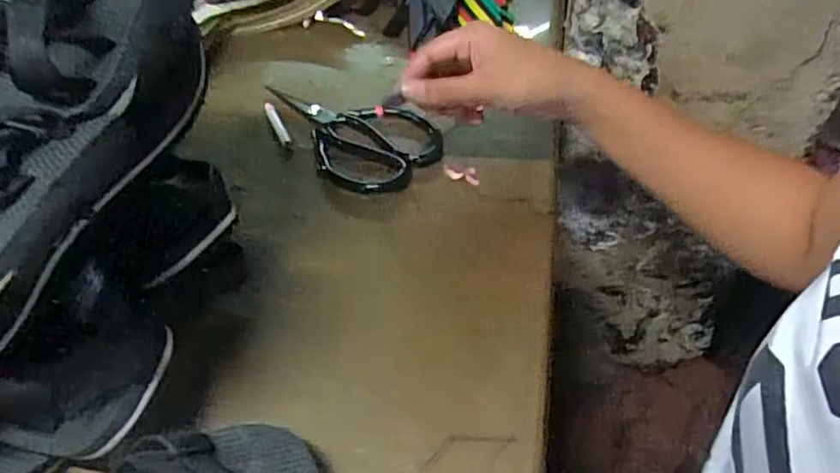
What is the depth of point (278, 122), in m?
0.55
